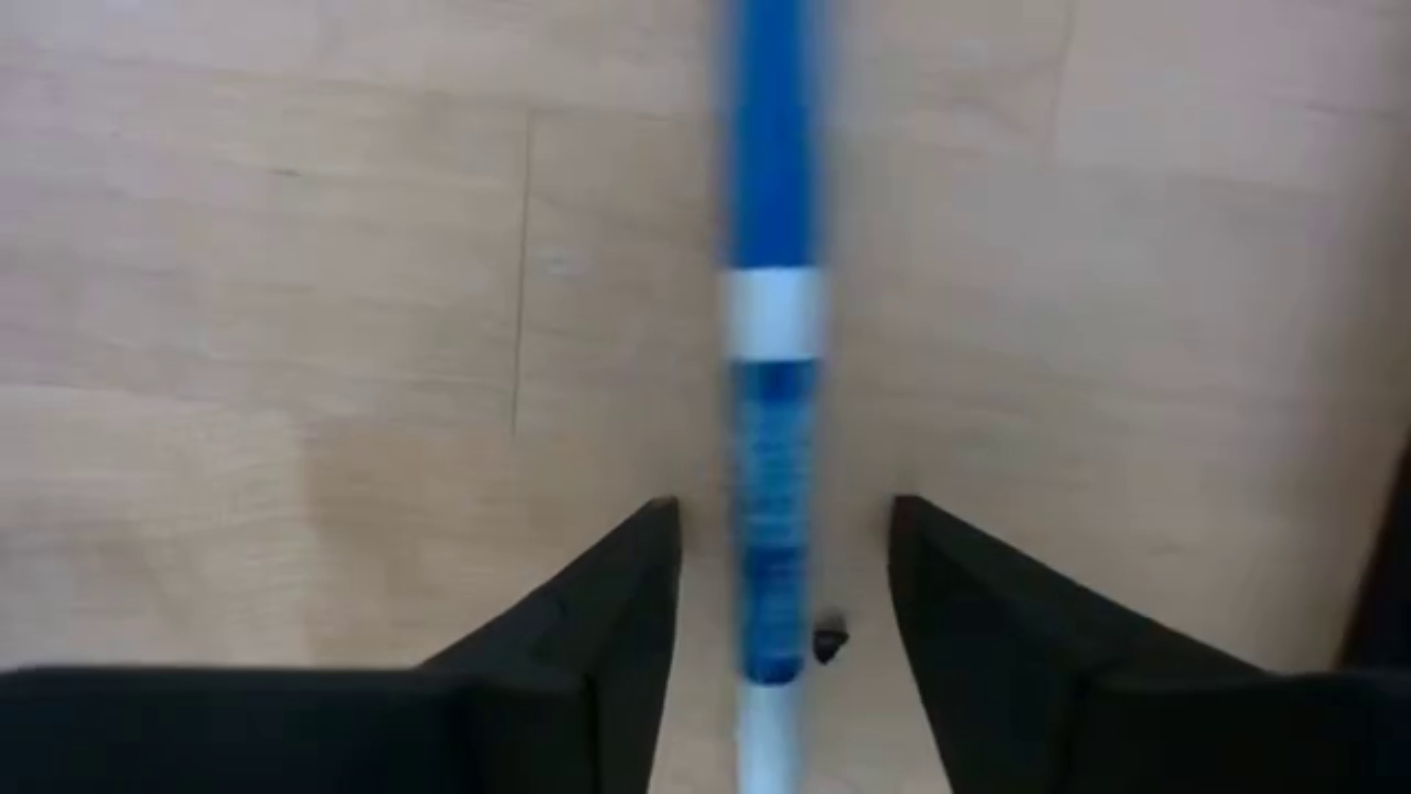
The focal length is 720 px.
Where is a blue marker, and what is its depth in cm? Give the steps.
Location: (770, 420)
Opposite edges: (733, 397), (814, 397)
Size in pixels = 814 - 733 = 81 px
Real size ≈ 1.1 cm
Depth = focal length * real size / size in pixels = 720 * 1.1 / 81 = 9.8 cm
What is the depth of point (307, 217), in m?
0.104
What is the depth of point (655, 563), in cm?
8.3
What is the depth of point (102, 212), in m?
0.103
